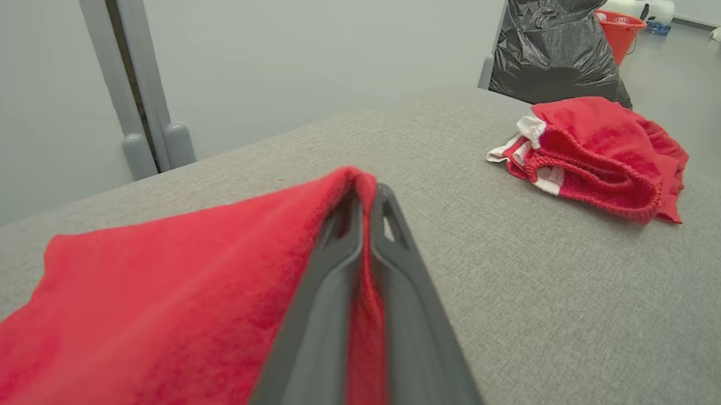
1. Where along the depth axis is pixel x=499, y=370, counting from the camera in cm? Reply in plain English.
20.3 cm or so.
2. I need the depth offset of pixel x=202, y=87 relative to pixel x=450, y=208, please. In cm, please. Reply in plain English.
Looks like 34.7 cm.
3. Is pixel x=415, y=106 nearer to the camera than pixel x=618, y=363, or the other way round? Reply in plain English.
Going with pixel x=618, y=363.
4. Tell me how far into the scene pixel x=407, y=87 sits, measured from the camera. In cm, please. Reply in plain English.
Looks like 100.3 cm.
